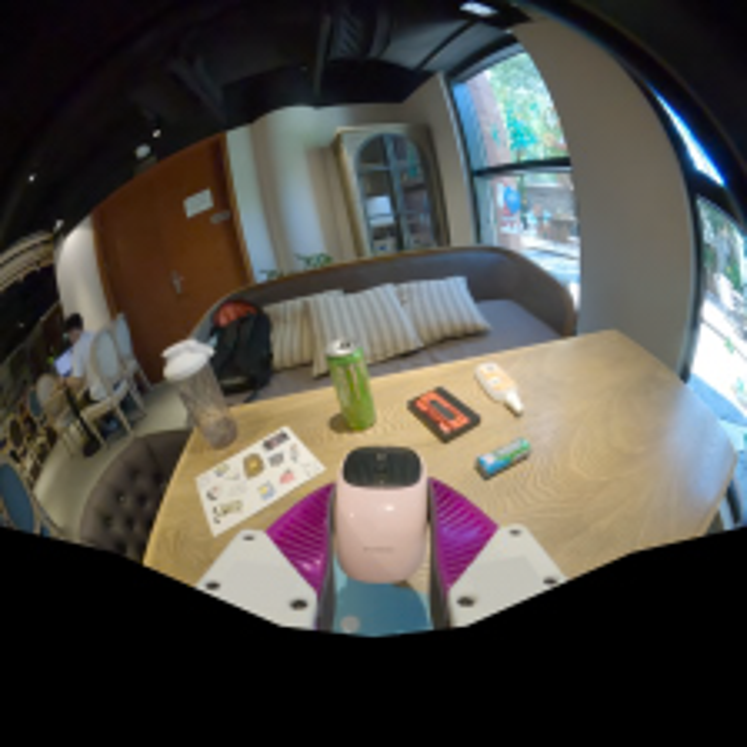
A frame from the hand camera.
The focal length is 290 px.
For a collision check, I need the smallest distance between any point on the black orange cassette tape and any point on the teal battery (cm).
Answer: Approximately 6.8 centimetres
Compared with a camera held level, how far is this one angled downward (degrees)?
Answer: Approximately 31 deg
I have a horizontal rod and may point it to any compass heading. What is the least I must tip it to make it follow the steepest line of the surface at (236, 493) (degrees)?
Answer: Approximately 0 deg
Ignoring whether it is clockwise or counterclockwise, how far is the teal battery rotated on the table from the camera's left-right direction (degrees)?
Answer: Approximately 17 deg
